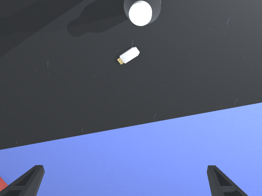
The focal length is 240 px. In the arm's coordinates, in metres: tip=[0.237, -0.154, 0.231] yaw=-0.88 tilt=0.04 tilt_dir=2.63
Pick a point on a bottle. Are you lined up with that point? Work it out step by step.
Bottle: at (143, 2)
Where the gripper would land: (146, 22)
Error right in the picture ≈ -0.003 m
Error up in the picture ≈ 0.034 m
Picture right, in the arm's axes = (cos(yaw), sin(yaw)) = (cos(-0.88), sin(-0.88)) = (0.637, -0.771)
Picture up, in the arm's axes = (-sin(yaw), cos(yaw)) = (0.771, 0.637)
Move = error right × picture right + error up × picture up = -0.003 × (0.637, -0.771) + 0.034 × (0.771, 0.637) = (0.024, 0.024) m
New position = tip + move = (0.237, -0.154) + (0.024, 0.024) = (0.261, -0.130) m
Distance to move = √(0.024² + 0.024²) = 0.034 m
Lined up (within 0.02 m)? 0.034 ≥ 0.02, so no
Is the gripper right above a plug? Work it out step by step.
Plug: at (128, 55)
Where the gripper would land: (146, 22)
Error right in the picture ≈ -0.042 m
Error up in the picture ≈ -0.104 m
Picture right, in the arm's axes = (cos(yaw), sin(yaw)) = (cos(-0.88), sin(-0.88)) = (0.637, -0.771)
Picture up, in the arm's axes = (-sin(yaw), cos(yaw)) = (0.771, 0.637)
Move = error right × picture right + error up × picture up = -0.042 × (0.637, -0.771) + (-0.104) × (0.771, 0.637) = (-0.107, -0.034) m
New position = tip + move = (0.237, -0.154) + (-0.107, -0.034) = (0.130, -0.188) m
Distance to move = √((-0.107)² + (-0.034)²) = 0.112 m
Lined up (within 0.02 m)? 0.112 ≥ 0.02, so no
